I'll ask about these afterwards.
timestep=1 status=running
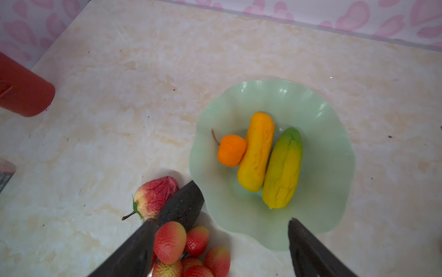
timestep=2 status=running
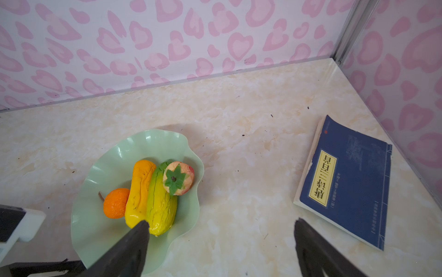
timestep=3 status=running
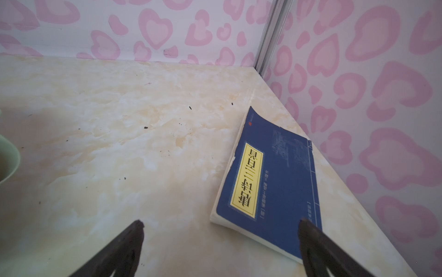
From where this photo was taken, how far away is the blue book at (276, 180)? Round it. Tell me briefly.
Approximately 21 cm.

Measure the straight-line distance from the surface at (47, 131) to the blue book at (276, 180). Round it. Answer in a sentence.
The distance is about 31 cm.

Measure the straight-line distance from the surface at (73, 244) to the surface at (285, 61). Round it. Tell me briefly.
~50 cm

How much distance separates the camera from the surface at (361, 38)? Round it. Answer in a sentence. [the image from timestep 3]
Its depth is about 26 cm.

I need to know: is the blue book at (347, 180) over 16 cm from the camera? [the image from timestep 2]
Yes.

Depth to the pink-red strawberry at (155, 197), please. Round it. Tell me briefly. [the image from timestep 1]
23 cm, roughly.

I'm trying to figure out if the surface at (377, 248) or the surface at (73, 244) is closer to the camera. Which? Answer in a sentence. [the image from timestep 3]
The surface at (73, 244) is in front.

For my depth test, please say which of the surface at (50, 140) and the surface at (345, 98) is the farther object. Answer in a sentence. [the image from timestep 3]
The more distant is the surface at (345, 98).

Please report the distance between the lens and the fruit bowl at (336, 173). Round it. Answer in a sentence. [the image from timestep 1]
I'd say 21 cm.

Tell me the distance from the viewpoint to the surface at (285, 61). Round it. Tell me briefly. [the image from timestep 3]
About 42 cm from the camera.

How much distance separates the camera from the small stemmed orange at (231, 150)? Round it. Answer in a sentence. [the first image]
It's about 23 cm away.

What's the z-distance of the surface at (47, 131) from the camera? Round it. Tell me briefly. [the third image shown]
Roughly 21 cm from the viewpoint.

